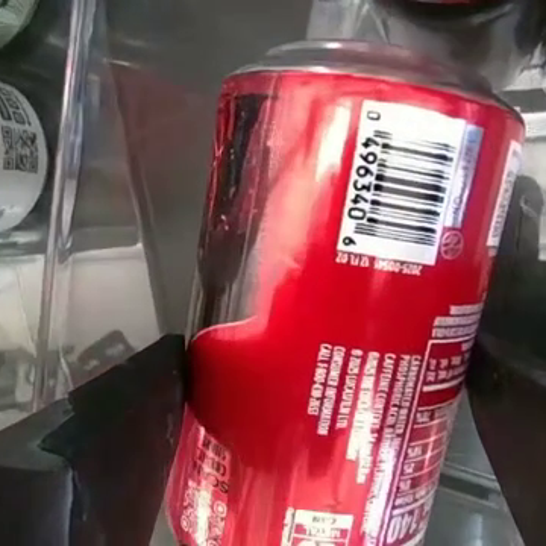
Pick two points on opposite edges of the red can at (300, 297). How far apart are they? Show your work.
True span ~ 5.1 cm
Edge pixels: (201, 284), (478, 321)
Apparent span = sqrt((478 - 201)**2 + (321 - 284)**2) = 279 px
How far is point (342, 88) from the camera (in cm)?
7.4
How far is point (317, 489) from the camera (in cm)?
8.4
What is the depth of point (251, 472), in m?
0.09
